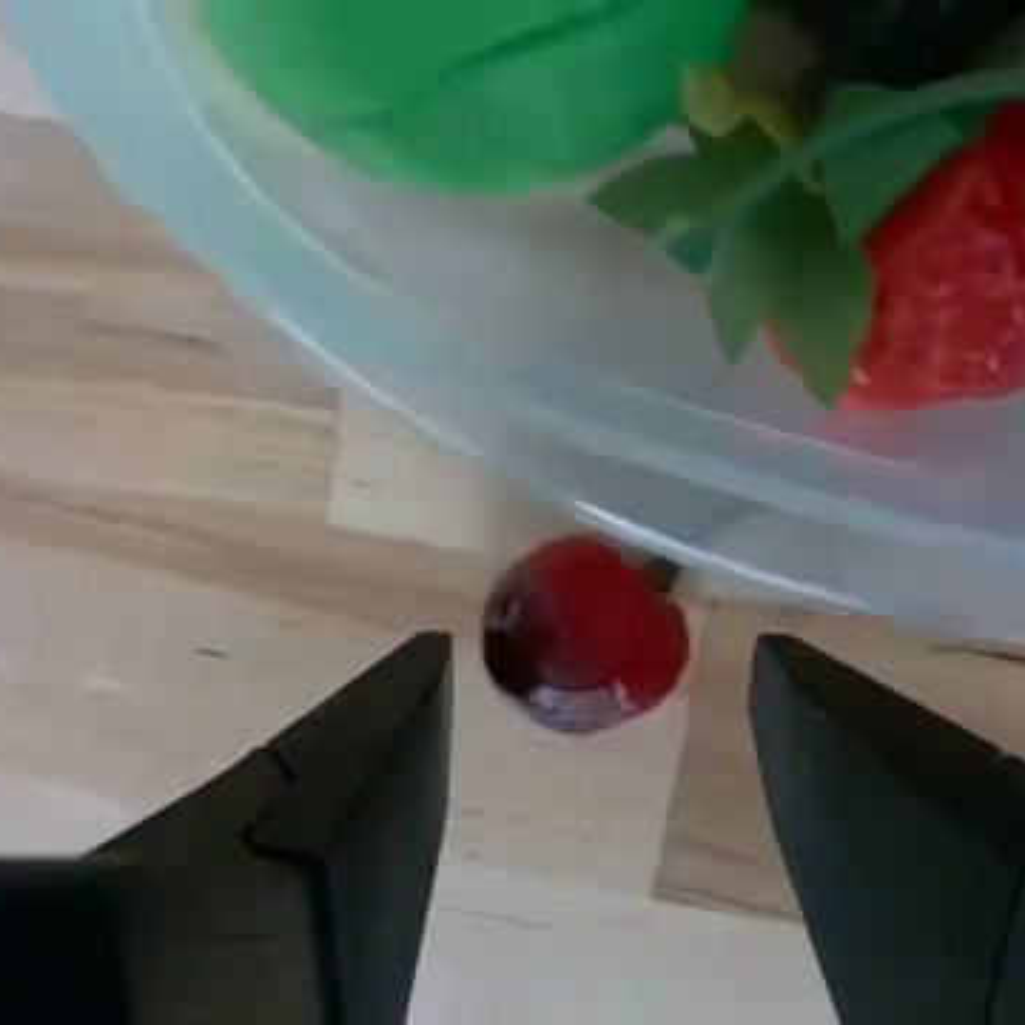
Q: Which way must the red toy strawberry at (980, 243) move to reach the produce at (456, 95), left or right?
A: left
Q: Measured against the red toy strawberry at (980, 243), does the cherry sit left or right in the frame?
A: left
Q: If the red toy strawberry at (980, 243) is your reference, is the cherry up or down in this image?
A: down
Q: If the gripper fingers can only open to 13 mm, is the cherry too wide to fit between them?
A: yes
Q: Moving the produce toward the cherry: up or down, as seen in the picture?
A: down
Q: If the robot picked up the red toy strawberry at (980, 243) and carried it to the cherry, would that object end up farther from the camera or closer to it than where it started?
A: farther
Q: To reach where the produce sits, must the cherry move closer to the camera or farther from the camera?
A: closer
